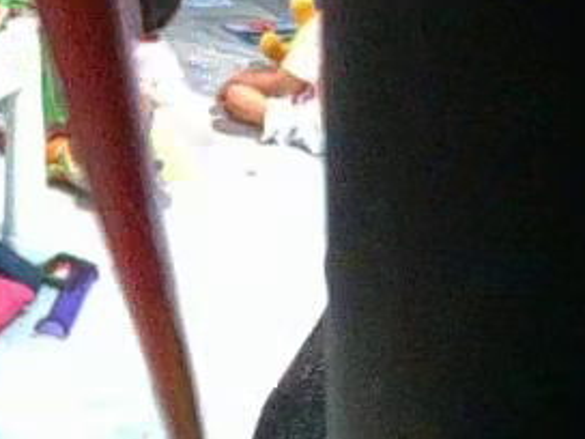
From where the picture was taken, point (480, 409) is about 6.1 cm away.
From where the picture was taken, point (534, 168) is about 5.4 cm away.
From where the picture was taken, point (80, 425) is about 117.7 cm away.
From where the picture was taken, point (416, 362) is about 6.2 cm away.
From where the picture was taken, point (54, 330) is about 131.1 cm away.
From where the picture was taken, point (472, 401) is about 6.1 cm away.
